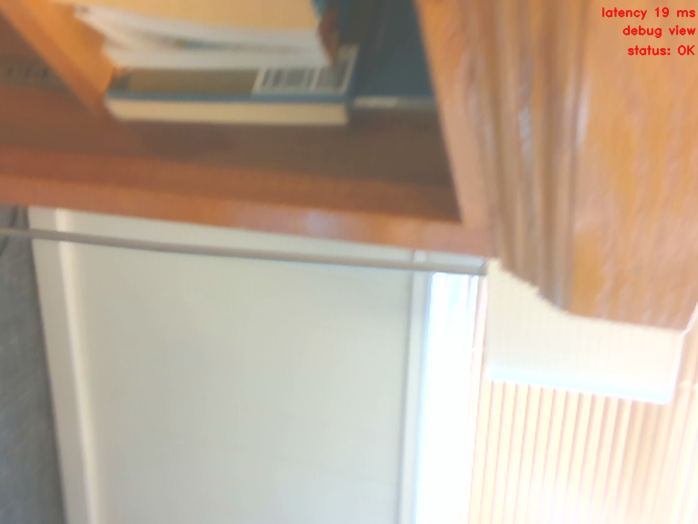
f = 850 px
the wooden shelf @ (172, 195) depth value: 18.0 inches
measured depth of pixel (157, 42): 17.4 inches
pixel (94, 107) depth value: 18.9 inches
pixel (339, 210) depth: 17.1 inches
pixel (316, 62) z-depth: 17.1 inches
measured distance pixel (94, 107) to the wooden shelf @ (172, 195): 2.9 inches
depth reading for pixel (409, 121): 17.7 inches
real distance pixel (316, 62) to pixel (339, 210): 3.0 inches
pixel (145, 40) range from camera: 17.4 inches
